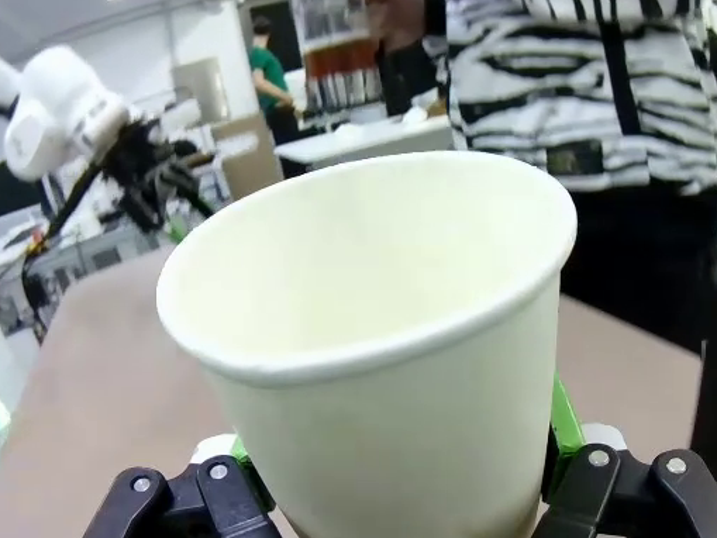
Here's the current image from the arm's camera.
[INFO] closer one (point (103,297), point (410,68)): point (103,297)
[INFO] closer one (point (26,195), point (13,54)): point (26,195)
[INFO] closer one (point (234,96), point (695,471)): point (695,471)
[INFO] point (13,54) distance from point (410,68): 4.75 m
